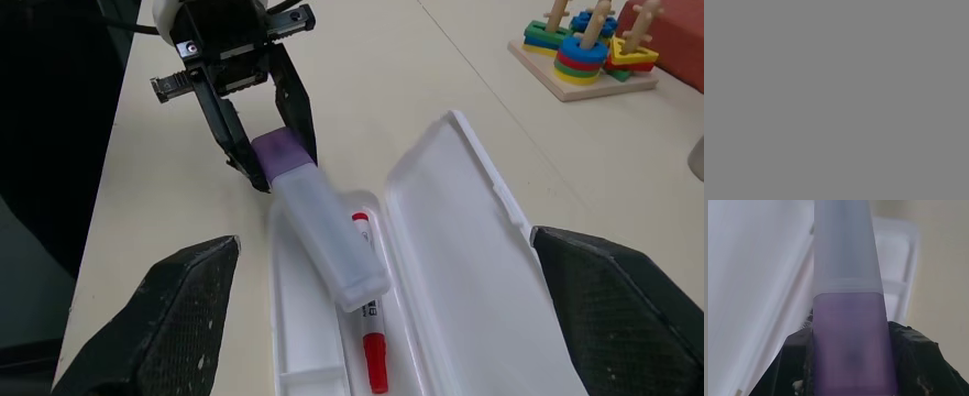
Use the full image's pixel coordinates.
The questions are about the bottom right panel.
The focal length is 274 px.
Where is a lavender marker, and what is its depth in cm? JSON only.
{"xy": [850, 323], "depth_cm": 9.6}
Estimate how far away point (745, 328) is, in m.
0.183
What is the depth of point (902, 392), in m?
0.082
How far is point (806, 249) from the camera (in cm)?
23.0
